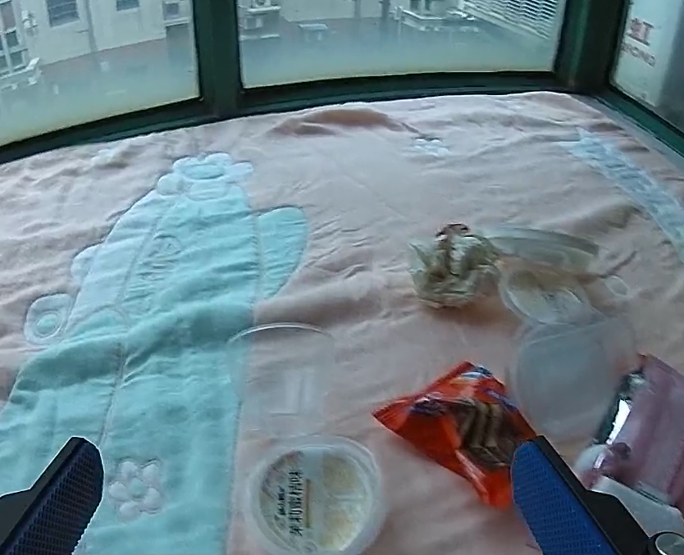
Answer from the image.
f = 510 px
(1) From the camera's point of view, is the point at (659, 265) or the orange wrapper at (456, 428) farther away?
Solution: the point at (659, 265)
(2) Depth comparison between the point at (328, 34) and the point at (662, 502): which is farther?
Solution: the point at (328, 34)
(3) please estimate depth for the pink packet at (661, 428)
Solution: 0.231 m
(4) How far is the pink packet at (661, 428) to the orange wrapper at (456, 428)?
Solution: 0.120 m
(5) What's the distance between the round lidded cup at (316, 499) and the point at (659, 265)?
Solution: 0.392 m
(6) Using depth, how far is the point at (400, 439) from the point at (617, 127)?
Solution: 0.630 m
(7) Check which of the point at (617, 127) and the round lidded cup at (316, 499) is farther from the camera.
Solution: the point at (617, 127)
(8) Estimate the distance from the camera to the point at (400, 439).
Solution: 0.282 m
